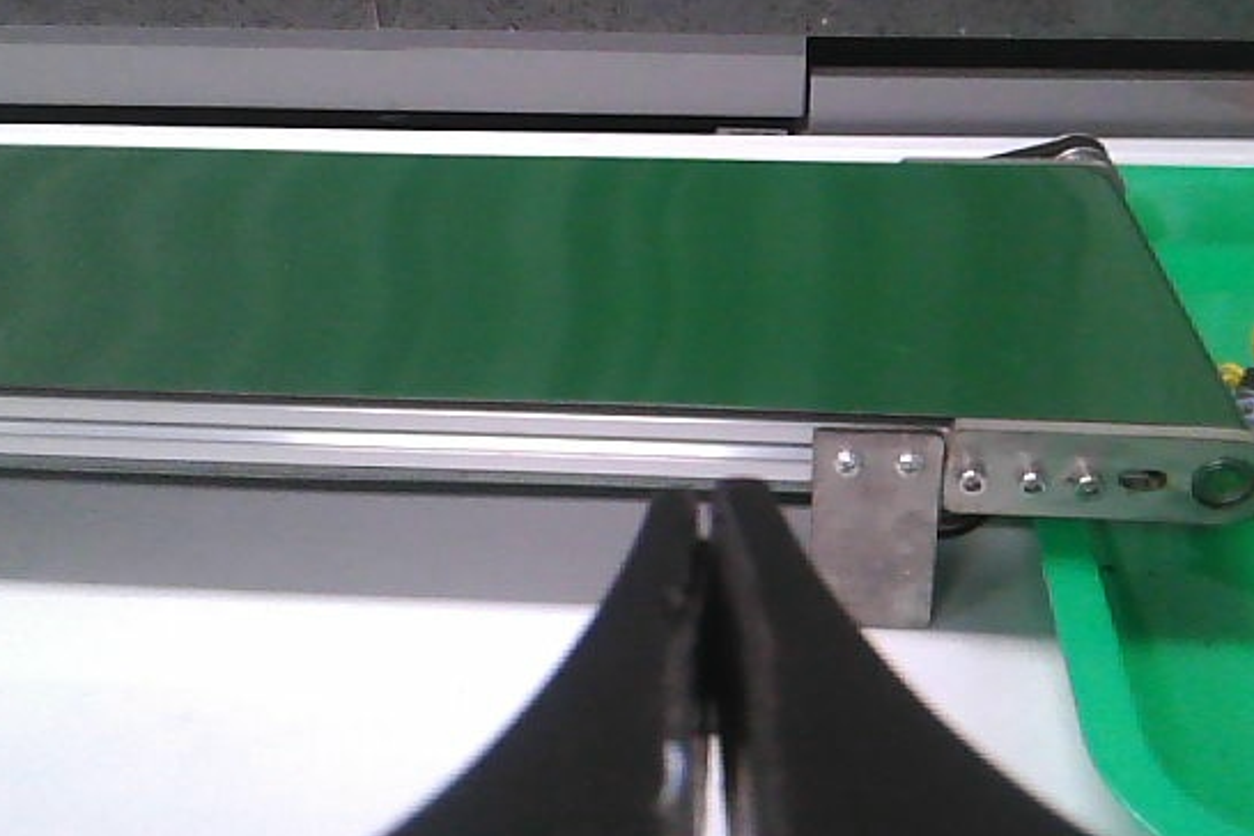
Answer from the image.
To grasp the metal bracket at 878,478, the gripper must open about 1.3 in.
The scene depth at the metal bracket at 878,478 is 11.6 in.
